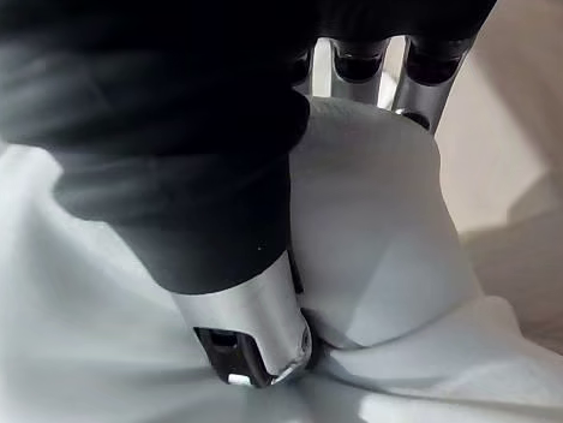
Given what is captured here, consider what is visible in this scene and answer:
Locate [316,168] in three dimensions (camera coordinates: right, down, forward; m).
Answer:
(0.009, -0.010, 0.089)

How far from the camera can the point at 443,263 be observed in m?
0.094

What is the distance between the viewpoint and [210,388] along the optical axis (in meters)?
0.096

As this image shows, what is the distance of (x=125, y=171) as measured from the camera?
0.060m

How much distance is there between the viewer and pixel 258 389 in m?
0.097

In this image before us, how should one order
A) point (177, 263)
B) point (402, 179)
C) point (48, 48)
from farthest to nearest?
1. point (402, 179)
2. point (177, 263)
3. point (48, 48)

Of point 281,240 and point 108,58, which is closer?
point 108,58

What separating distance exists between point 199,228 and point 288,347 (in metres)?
0.037

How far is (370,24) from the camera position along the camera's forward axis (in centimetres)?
8.3

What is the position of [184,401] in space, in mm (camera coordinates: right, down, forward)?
(-25, 49, 94)

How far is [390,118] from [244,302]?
6.5cm

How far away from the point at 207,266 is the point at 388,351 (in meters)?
0.053

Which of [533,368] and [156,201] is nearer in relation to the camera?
[156,201]

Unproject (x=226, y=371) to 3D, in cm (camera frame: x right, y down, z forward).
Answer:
(-1.3, 3.8, 8.5)

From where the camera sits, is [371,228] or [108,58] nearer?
[108,58]

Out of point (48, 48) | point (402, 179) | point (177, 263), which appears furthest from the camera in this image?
point (402, 179)

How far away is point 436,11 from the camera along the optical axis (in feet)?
0.257

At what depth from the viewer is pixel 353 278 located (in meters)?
0.087

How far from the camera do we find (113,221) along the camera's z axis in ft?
0.211

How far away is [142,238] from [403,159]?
2.63 inches

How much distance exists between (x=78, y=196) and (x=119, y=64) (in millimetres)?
23

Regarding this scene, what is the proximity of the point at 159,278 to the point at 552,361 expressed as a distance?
9.8 cm

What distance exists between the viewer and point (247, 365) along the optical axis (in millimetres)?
82
